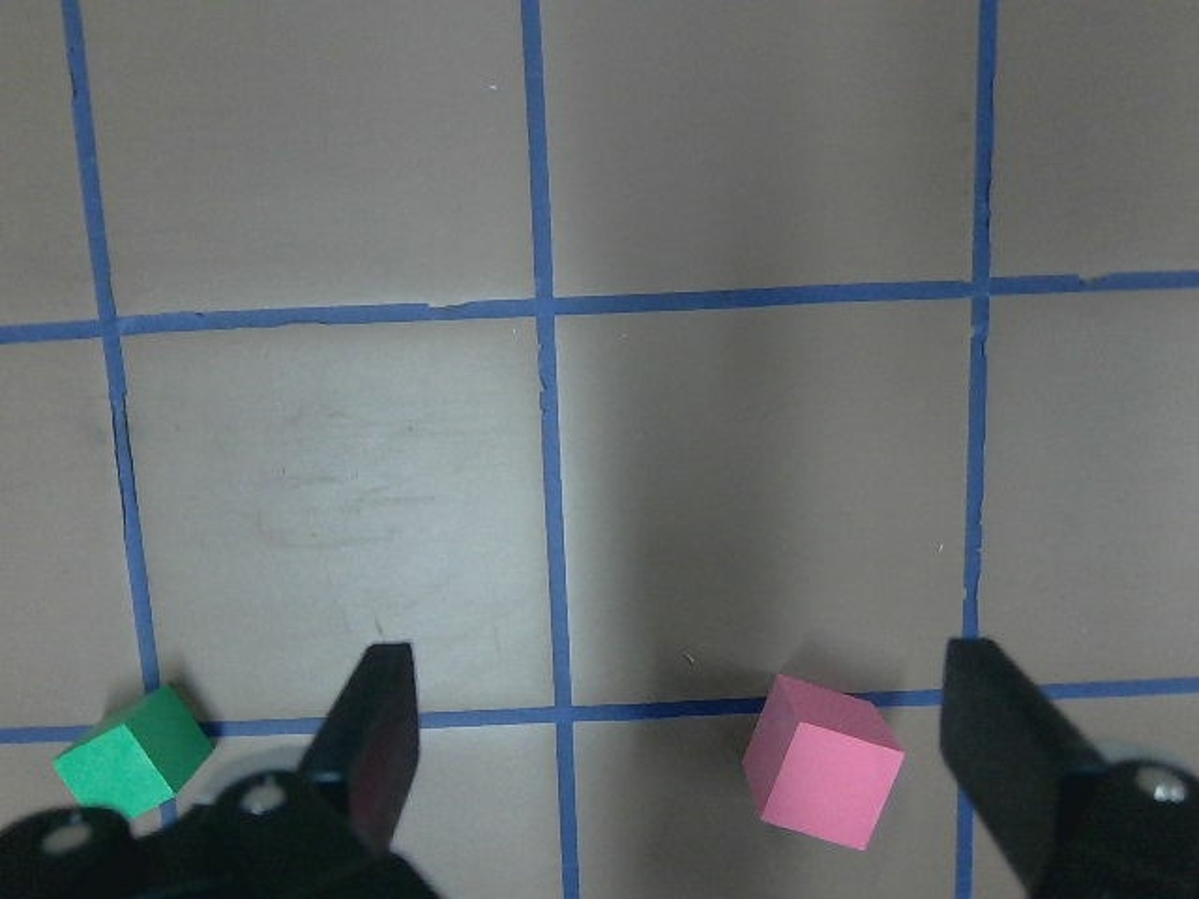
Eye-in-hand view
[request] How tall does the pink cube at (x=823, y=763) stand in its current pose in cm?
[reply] 6.1
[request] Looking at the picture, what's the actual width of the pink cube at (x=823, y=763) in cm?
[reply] 7.8
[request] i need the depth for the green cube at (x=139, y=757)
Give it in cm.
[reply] 46.7
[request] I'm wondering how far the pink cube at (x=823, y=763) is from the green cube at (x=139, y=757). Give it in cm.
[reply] 36.2
